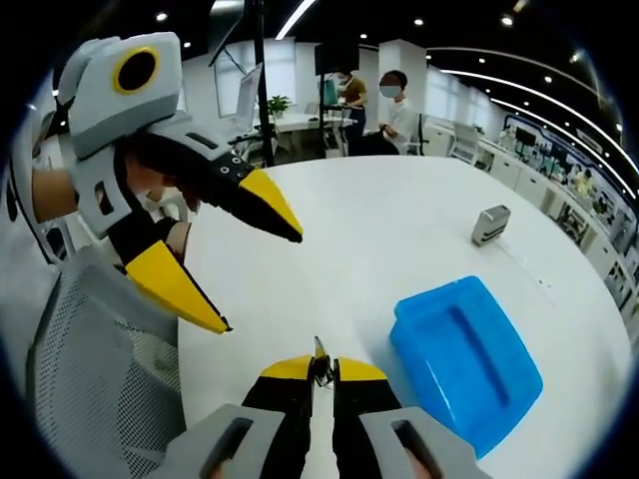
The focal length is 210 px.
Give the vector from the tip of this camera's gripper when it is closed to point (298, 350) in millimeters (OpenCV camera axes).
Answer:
(-28, 36, 72)

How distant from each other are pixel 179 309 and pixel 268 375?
0.046 meters

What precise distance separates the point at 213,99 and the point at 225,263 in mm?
4499

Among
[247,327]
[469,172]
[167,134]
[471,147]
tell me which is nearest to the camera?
[167,134]

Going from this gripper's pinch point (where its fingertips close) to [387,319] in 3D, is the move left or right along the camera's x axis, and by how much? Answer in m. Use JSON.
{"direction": "right", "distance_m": 0.070}

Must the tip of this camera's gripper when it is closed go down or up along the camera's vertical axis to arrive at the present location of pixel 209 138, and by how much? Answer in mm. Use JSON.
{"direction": "up", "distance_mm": 133}

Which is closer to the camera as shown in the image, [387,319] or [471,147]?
[387,319]

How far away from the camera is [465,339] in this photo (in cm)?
18.9

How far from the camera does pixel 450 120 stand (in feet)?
11.815

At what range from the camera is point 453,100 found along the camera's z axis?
325.0cm

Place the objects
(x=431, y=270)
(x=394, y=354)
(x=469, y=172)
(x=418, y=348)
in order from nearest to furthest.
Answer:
(x=418, y=348)
(x=394, y=354)
(x=431, y=270)
(x=469, y=172)

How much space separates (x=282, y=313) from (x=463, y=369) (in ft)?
0.707

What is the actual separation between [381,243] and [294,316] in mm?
179

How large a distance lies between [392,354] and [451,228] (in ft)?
0.966

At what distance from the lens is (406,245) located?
0.319 m

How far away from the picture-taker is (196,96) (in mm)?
2714

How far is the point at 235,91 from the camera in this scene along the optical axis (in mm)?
2938

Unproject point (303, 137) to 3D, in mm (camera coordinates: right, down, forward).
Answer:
(-221, -1356, 2173)

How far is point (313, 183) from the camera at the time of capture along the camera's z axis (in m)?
0.500

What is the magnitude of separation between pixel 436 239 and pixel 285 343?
0.296 metres

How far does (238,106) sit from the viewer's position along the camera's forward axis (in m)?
0.667

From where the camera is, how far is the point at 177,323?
214 mm

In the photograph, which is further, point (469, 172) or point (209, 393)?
point (469, 172)

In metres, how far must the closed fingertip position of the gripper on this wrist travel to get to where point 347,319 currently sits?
0.103

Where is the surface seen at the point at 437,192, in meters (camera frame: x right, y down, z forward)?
(0.309, -0.166, 0.487)

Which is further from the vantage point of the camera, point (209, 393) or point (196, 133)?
point (209, 393)

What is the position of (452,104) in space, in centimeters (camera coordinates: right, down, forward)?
(310.3, -356.7, 332.8)
